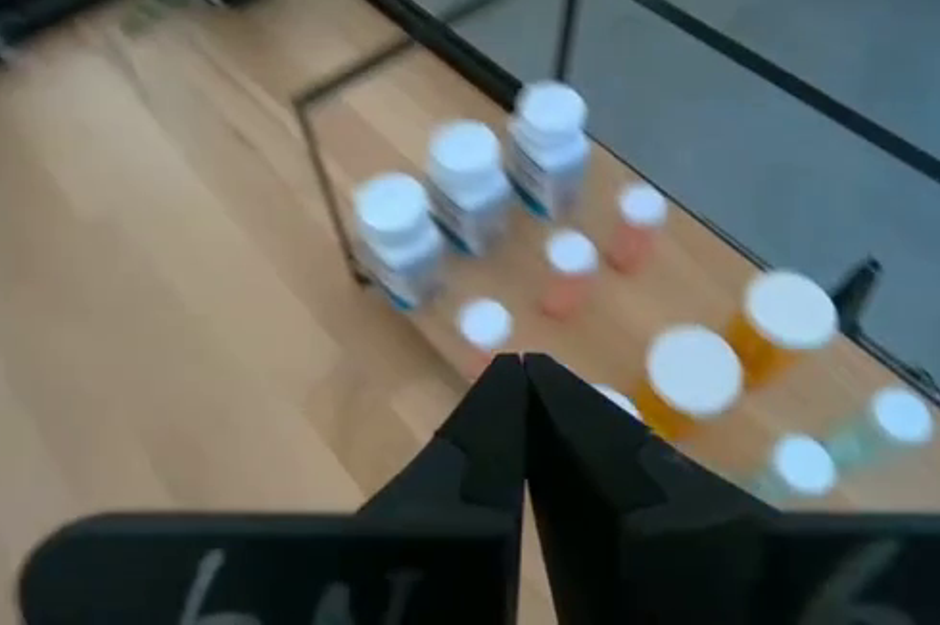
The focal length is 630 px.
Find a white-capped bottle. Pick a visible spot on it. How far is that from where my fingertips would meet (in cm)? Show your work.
Where the fingertips would meet: at (517, 381), depth ≈ 10.9 cm
White-capped bottle: at (470, 190), depth ≈ 36.3 cm
Forward = object depth - fingertip depth = 36.3 - 10.9 = 25.4 cm
Right of the fingertips ≈ -0.3 cm
Down from the fingertips ≈ -6.8 cm
Straight-line distance = √(forward² + right² + down²) = √(25.4² + (-0.3)² + (-6.8)²) = 26.3 cm
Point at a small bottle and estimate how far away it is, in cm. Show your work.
Position in the image: (551, 148)
Edge pixels: (549, 83), (549, 217)
Span in the image = 217 - 83 = 134 px
Actual span ≈ 8.8 cm
Depth = focal length · actual span / span in the image = 630 · 8.8 / 134 = 41.4 cm
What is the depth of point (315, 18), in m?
0.625
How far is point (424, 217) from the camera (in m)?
0.343
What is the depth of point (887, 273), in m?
1.413
